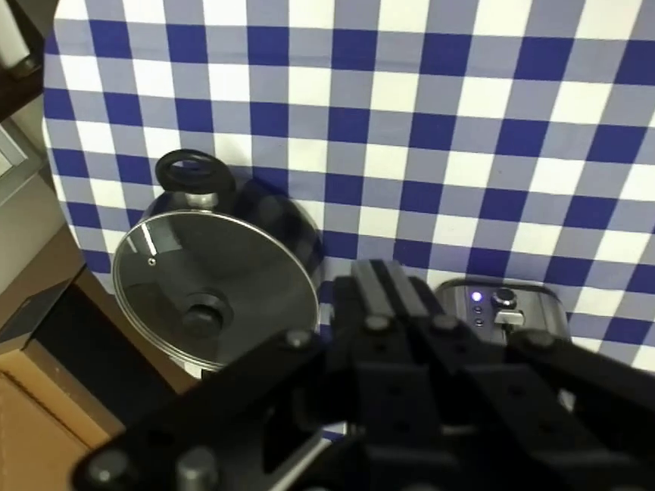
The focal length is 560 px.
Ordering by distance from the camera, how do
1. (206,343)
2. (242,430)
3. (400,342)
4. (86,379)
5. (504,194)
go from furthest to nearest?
(86,379), (206,343), (504,194), (400,342), (242,430)

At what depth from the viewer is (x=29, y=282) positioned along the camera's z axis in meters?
1.431

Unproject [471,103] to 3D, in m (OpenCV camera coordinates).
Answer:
(0.144, -0.145, 0.579)

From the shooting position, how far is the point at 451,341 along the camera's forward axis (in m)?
0.128

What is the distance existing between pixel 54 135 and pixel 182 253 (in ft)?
0.758

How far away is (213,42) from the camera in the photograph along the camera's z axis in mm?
572

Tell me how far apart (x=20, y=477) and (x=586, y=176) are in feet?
3.664

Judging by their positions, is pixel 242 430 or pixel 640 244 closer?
pixel 242 430

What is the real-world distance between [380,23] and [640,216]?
0.347 m

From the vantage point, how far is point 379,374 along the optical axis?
0.345 feet

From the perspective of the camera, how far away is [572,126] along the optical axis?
58.1cm

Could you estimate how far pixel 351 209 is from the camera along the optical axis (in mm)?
679

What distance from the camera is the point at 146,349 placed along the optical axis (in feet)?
4.323

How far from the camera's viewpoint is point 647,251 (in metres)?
0.653

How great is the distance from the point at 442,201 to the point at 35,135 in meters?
1.245

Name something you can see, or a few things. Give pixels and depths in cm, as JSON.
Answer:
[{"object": "lever", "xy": [510, 317], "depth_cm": 57.8}, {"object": "lit bluish light", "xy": [476, 297], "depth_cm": 62.9}]

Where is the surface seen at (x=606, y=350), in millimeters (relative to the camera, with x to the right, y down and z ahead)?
(352, 134, 747)

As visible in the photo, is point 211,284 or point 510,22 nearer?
point 510,22
